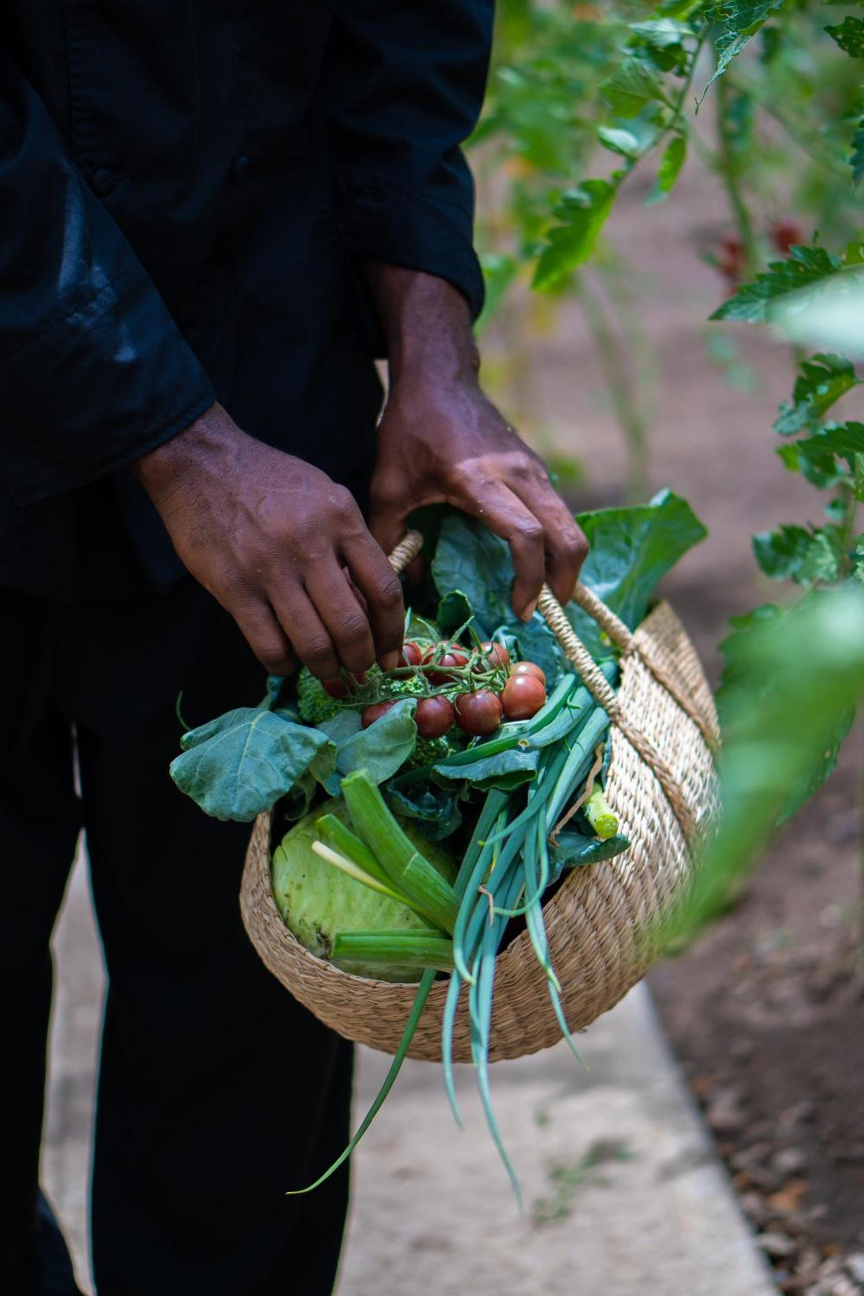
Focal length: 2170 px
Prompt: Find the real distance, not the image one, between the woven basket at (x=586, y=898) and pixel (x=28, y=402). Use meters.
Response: about 0.4 m

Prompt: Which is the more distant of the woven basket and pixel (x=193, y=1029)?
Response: pixel (x=193, y=1029)

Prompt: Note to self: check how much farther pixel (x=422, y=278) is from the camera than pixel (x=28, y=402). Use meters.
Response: about 0.2 m

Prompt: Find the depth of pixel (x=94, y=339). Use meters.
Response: about 1.2 m

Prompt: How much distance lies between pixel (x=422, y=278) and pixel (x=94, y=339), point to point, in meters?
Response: about 0.3 m

